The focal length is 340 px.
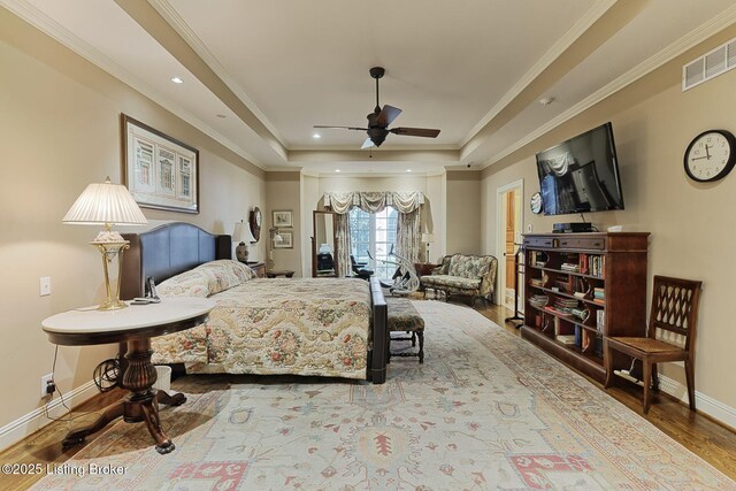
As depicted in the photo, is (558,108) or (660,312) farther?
(558,108)

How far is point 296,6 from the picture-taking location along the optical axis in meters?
2.55

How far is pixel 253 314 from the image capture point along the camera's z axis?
9.54ft

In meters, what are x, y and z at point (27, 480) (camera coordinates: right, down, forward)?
(-1.76, 1.21, 1.77)

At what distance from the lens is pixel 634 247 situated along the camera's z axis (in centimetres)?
290

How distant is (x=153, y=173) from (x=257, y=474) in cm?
284

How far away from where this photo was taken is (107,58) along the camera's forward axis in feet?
8.84

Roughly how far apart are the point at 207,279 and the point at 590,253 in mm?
3542

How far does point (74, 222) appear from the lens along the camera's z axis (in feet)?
6.57

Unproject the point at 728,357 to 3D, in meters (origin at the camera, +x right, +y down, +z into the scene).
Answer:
(2.41, 0.74, 2.29)

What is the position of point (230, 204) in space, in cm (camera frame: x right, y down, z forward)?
(-213, -64, 532)

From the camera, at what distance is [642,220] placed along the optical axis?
3.00 metres

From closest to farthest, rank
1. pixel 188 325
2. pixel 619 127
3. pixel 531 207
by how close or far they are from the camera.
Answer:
pixel 188 325 → pixel 619 127 → pixel 531 207

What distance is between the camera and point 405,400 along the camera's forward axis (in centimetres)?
263

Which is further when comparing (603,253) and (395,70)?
(395,70)

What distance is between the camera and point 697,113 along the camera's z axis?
8.14 feet

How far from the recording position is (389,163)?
6.80 metres

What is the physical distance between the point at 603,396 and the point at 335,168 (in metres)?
5.99

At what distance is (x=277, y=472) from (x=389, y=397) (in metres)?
1.08

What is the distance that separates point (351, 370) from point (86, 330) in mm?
1852

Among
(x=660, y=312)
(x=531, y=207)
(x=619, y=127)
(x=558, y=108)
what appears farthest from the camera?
(x=531, y=207)

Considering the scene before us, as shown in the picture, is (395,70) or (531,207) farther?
(531,207)

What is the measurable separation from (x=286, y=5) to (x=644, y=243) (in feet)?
11.3
